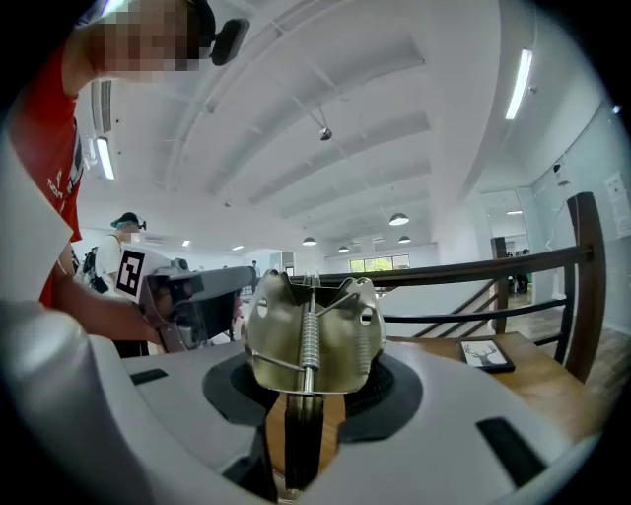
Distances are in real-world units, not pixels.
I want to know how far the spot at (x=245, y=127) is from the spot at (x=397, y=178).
Best guess: 4.07 m.
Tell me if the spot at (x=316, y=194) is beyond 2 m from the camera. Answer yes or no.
yes
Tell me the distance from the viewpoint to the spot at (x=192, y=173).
It's about 2.64 m away.
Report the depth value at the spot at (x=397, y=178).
I'd say 3.80 m.
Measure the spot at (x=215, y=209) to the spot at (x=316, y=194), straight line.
roughly 3.26 m
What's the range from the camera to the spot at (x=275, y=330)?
The spot at (x=275, y=330) sits about 0.09 m away.
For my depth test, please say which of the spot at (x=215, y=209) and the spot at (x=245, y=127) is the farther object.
The spot at (x=215, y=209), by depth.
